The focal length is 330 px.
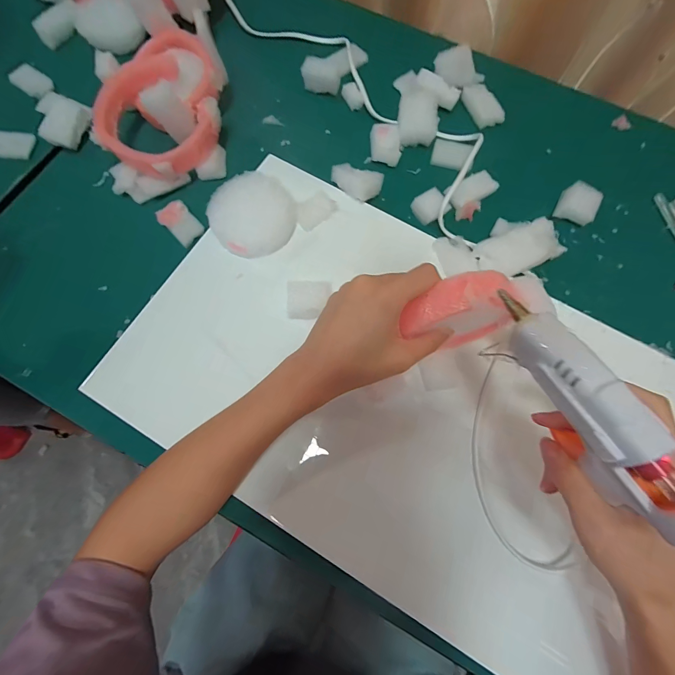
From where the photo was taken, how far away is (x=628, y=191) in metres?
0.361

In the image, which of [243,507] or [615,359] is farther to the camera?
[615,359]

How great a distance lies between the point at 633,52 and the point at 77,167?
66.3cm

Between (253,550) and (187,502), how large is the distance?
0.214 meters

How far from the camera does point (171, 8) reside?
0.385m

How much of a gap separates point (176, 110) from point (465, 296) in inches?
13.15

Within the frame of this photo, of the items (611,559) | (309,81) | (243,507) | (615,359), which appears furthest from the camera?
(309,81)

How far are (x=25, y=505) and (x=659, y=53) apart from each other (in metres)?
1.573

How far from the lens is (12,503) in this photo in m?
0.924

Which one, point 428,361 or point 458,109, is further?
point 458,109

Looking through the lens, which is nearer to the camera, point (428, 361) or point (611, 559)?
point (611, 559)

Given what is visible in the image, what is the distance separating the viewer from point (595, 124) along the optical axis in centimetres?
38.8

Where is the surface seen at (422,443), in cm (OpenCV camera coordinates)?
(7.4, 9.3, 29.2)

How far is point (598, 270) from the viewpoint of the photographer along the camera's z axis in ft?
1.110

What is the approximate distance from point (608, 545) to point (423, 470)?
133mm

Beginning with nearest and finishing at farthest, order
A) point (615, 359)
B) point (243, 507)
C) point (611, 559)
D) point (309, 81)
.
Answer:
point (611, 559)
point (243, 507)
point (615, 359)
point (309, 81)

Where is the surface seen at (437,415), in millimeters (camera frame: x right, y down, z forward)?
(89, 69, 294)

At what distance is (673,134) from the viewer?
0.386 meters

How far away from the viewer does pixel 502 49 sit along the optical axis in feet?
1.405

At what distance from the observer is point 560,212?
1.135 feet

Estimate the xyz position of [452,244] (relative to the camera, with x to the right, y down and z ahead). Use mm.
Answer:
(114, -92, 329)

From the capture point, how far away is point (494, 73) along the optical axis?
15.97 inches

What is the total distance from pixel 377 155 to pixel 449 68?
0.441 feet
